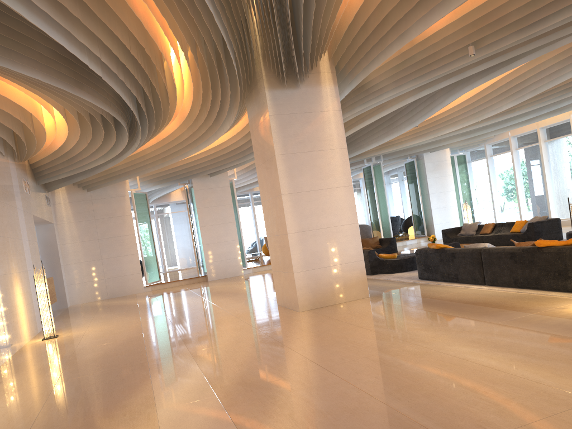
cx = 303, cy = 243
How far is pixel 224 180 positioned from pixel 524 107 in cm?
958

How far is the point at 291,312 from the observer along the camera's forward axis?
792 cm

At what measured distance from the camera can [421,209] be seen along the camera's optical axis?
2012 cm

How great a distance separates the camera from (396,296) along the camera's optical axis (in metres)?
7.86

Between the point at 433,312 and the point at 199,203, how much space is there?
12.0 m

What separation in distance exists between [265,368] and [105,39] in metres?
4.02

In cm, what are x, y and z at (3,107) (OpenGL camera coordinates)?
(-467, 211, -773)

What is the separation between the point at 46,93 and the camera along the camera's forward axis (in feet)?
24.2

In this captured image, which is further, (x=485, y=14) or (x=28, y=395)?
(x=485, y=14)

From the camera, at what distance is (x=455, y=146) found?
20688 millimetres

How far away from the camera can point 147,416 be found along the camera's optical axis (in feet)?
13.0

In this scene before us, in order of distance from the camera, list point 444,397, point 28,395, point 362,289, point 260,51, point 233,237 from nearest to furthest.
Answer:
point 444,397
point 28,395
point 260,51
point 362,289
point 233,237

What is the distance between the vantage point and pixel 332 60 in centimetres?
812

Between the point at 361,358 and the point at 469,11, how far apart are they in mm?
5283

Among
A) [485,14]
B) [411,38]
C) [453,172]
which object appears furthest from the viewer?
[453,172]

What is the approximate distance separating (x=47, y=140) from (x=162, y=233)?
12.9 m

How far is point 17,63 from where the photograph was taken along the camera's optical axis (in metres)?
5.50

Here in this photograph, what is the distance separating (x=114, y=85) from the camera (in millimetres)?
6608

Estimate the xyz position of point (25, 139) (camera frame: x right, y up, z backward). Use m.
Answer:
(-6.29, 2.35, -11.24)

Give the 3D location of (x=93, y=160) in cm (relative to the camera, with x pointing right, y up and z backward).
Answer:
(-497, 196, -1176)

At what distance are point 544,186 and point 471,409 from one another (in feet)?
54.9

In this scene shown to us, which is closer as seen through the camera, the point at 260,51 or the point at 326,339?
the point at 326,339

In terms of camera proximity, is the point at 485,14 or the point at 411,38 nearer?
the point at 411,38
